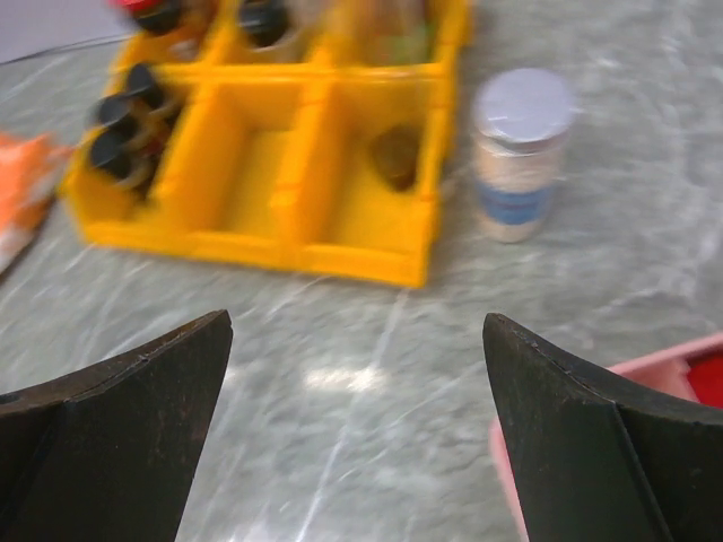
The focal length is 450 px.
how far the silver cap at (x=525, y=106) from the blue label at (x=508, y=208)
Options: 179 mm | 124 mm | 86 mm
86 mm
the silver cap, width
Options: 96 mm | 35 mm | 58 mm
58 mm
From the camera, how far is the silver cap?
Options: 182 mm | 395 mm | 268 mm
268 mm
